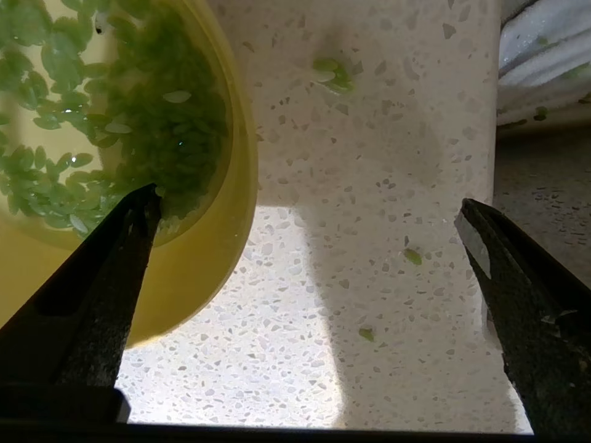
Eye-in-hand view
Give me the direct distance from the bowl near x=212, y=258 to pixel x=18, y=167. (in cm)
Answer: Around 8.4 cm, point to point.
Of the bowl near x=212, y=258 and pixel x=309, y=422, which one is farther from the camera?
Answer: That would be pixel x=309, y=422.
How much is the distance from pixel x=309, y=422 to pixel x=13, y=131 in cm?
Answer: 18.9 cm or so.
